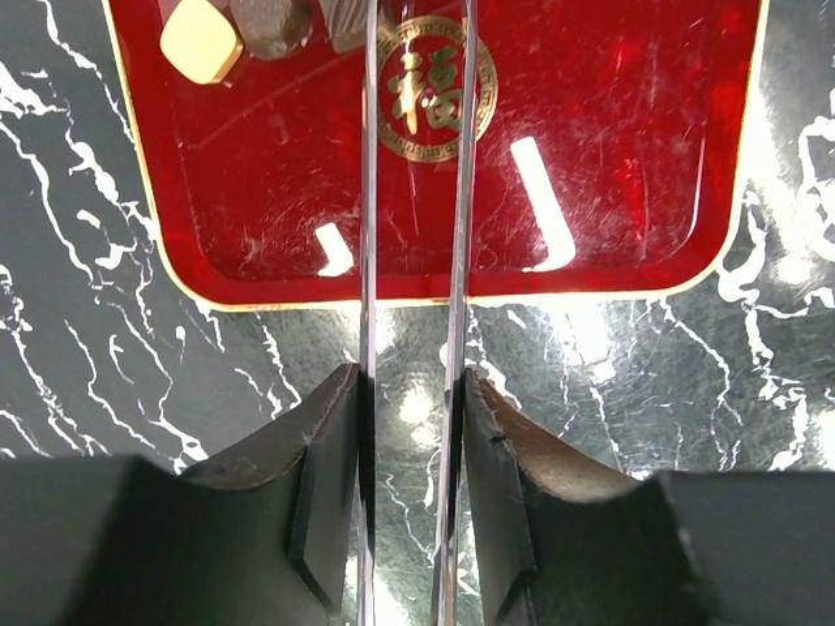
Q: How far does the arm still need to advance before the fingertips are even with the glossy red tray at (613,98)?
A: 0.117 metres
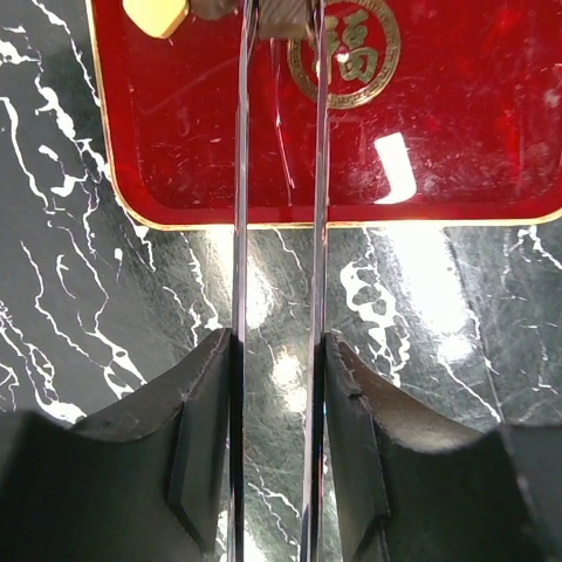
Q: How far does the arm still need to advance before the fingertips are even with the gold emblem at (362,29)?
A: 0.156 metres
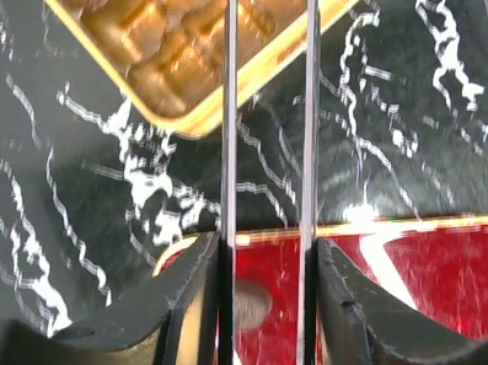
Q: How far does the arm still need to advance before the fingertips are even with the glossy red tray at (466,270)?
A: 0.079 metres
